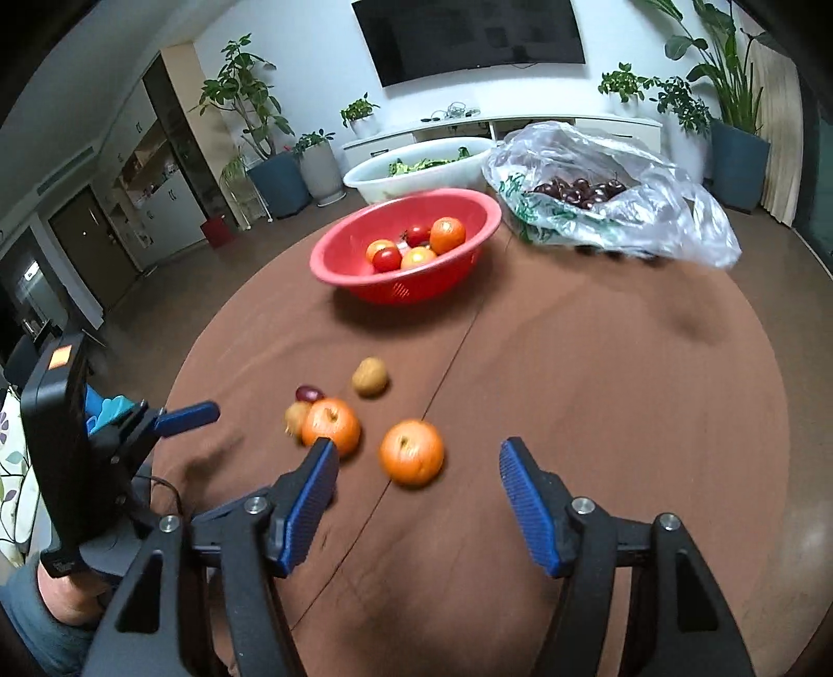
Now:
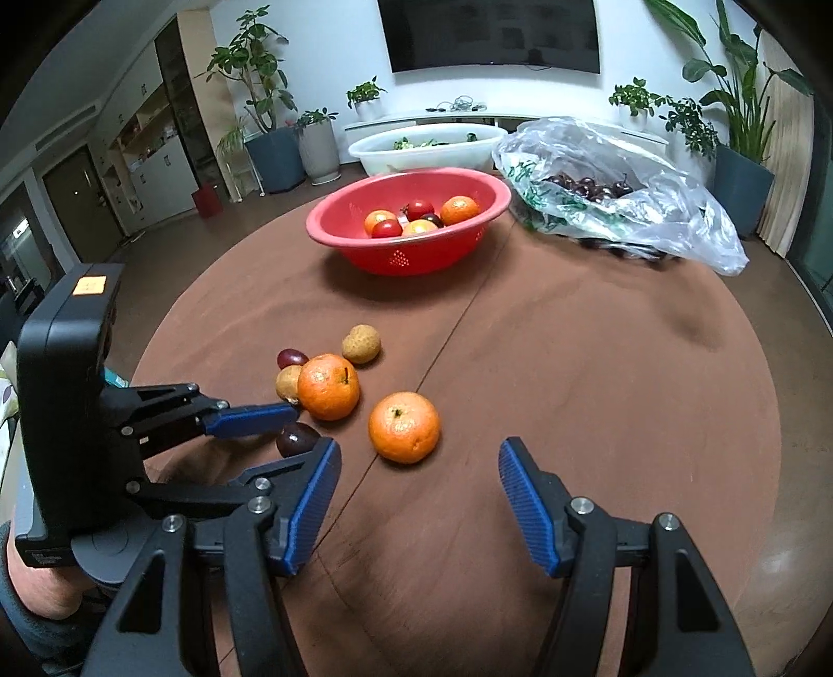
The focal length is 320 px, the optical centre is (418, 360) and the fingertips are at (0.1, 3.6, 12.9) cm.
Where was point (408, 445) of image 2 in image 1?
[414, 468]
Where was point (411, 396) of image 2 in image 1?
[417, 423]
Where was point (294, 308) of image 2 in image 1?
[306, 345]
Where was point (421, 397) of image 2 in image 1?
[426, 423]
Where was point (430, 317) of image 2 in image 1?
[434, 343]
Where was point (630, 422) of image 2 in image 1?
[631, 428]
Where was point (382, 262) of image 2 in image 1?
[384, 295]
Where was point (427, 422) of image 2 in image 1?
[432, 445]
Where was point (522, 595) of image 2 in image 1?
[527, 600]
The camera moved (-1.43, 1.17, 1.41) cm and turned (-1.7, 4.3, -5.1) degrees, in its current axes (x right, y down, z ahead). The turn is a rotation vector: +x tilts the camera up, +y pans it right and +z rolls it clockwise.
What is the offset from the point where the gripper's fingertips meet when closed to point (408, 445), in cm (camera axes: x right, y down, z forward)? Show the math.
In image 1: (414, 468)
Lens distortion: small
Without the rotation = (414, 468) rotated by (1.7, -4.3, 5.1) degrees = (381, 456)
Parallax in x = 381 - 408 = -27 px
Pixels from centre = 381 - 418 = -37 px
Depth = (focal length * move right - pixels from centre * move ahead) / parallax = (320 * (-1.43) - (-37) * 1.41) / (-27) = (-457.6 - (-52.17)) / (-27) = -405.43 / (-27) = 15.0 cm
Right of the camera = (x - centre x) * depth / focal length = (408 - 418) * 15.0 / 320 = -0.5 cm
Down from the camera = (y - centre y) * depth / focal length = (445 - 360) * 15.0 / 320 = 4.0 cm
Offset = (right, down, depth) - fingertips = (-0.5, 4.0, 15.0) - (0.1, 3.6, 12.9) = (-0.6, 0.4, 2.1) cm
If I closed now, would that point be between the fingertips? no
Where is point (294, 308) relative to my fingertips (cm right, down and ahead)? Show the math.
In image 1: (306, 345)
Lens distortion: too large to triangulate
Depth ≈ 27.3 cm
Right of the camera ≈ -11.3 cm
Down from the camera ≈ -4.8 cm
Offset = (right, down, depth) - fingertips = (-11.3, -4.8, 27.3) - (0.1, 3.6, 12.9) = (-11.4, -8.4, 14.4) cm
If I closed now, would that point be between the fingertips? no
